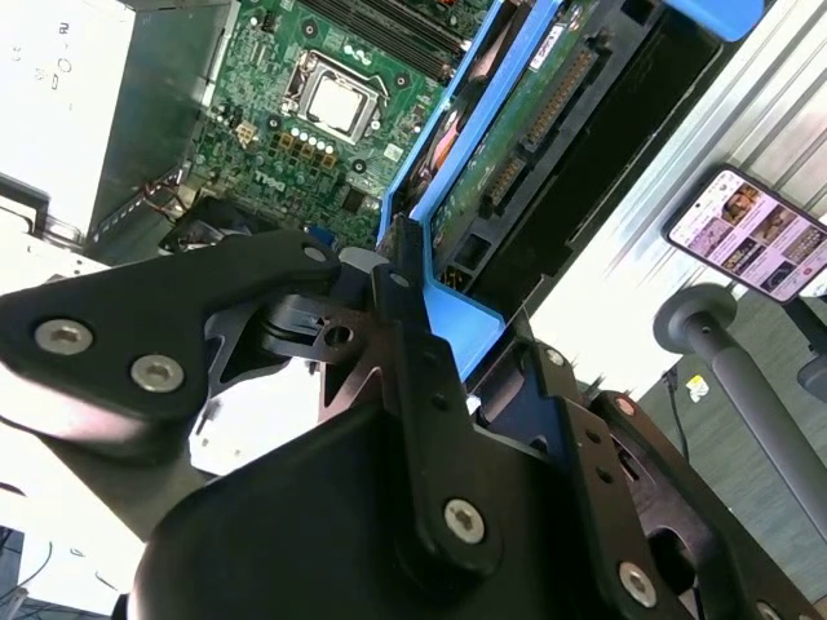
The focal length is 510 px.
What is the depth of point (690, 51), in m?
0.101
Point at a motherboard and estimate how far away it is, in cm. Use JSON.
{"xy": [328, 84], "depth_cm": 38.4}
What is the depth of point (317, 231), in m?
0.443
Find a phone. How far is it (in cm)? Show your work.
Location: (737, 225)
Edge pixels: (728, 275), (775, 194)
Size in pixels = sqrt((775 - 728)^2 + (275 - 194)^2) = 94 px
True size: about 8.1 cm
Depth = focal length * true size / size in pixels = 510 * 8.1 / 94 = 43.9 cm
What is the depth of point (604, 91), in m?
0.108
